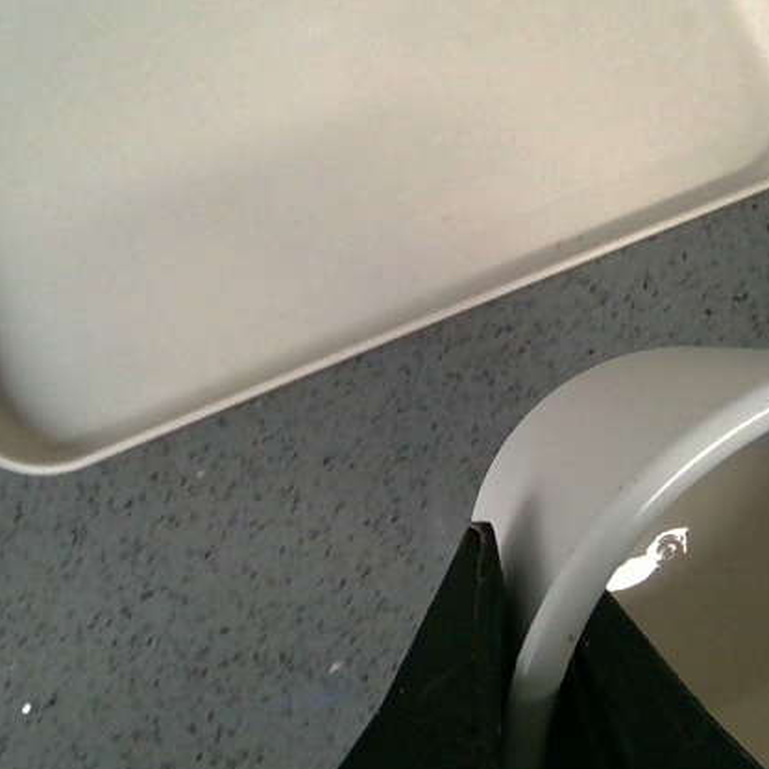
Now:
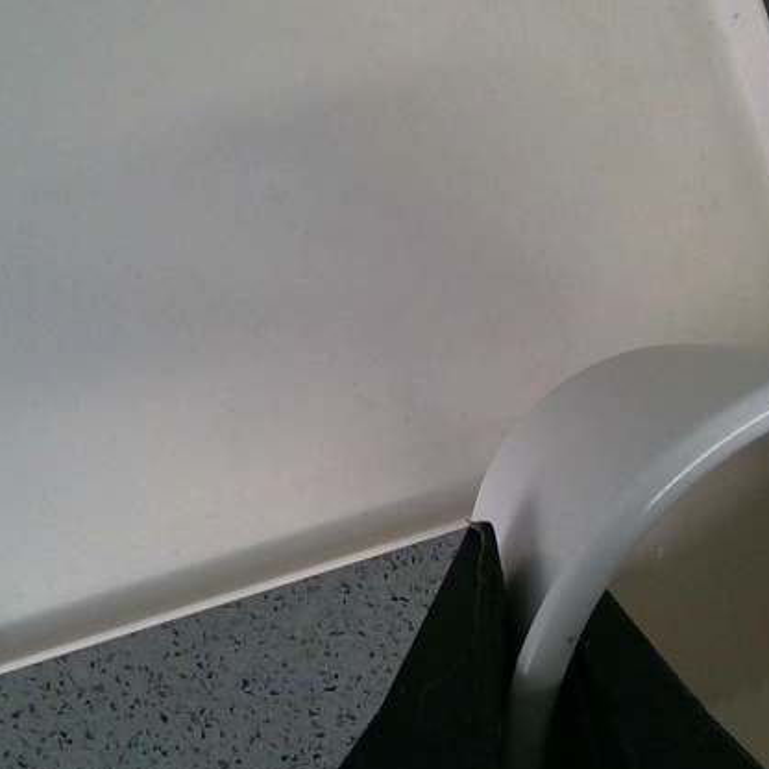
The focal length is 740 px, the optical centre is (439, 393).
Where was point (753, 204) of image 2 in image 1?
[722, 19]
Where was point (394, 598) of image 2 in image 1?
[449, 372]
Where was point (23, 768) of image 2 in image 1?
[139, 546]
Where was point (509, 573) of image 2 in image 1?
on the gripper
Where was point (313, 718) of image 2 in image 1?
[388, 482]
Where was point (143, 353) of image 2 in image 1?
[213, 185]
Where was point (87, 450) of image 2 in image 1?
[172, 270]
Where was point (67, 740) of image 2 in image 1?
[175, 519]
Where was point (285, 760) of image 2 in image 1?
[367, 521]
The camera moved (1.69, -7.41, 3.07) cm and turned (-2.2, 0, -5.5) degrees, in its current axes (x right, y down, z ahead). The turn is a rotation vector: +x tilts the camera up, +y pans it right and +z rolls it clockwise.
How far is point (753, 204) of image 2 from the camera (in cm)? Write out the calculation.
In image 1: (722, 19)
Lens distortion: small
With the camera's turn undone = (722, 19) rotated by (2.2, 0, 5.5) degrees = (764, 12)
Parallax in y = 12 - 204 = -192 px
Pixels from centre = 12 - 393 = -381 px
Depth = (focal length * move down - pixels from centre * move ahead) / parallax = (740 * (-7.41) - (-381) * 3.07) / (-192) = (-5483.4 - (-1169.67)) / (-192) = -4313.73 / (-192) = 22.5 cm
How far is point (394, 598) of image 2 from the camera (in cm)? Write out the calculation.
In image 1: (449, 372)
Lens distortion: small
With the camera's turn undone = (449, 372) rotated by (2.2, 0, 5.5) degrees = (452, 345)
Parallax in y = 345 - 598 = -253 px
Pixels from centre = 345 - 393 = -48 px
Depth = (focal length * move down - pixels from centre * move ahead) / parallax = (740 * (-7.41) - (-48) * 3.07) / (-253) = (-5483.4 - (-147.36)) / (-253) = -5336.04 / (-253) = 21.1 cm
